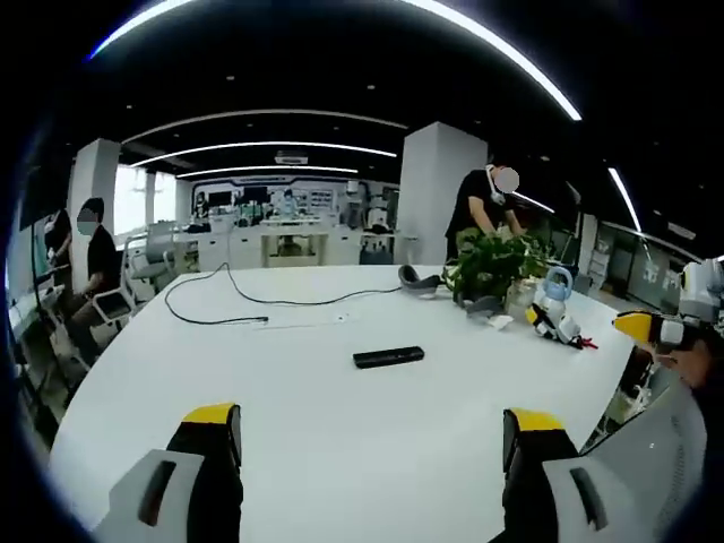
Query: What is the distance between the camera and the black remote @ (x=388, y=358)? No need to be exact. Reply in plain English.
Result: Depth: 46 cm.
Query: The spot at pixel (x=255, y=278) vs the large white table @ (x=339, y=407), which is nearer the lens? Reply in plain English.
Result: The large white table @ (x=339, y=407) is closest.
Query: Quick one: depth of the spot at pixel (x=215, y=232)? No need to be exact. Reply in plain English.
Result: 210 cm, roughly.
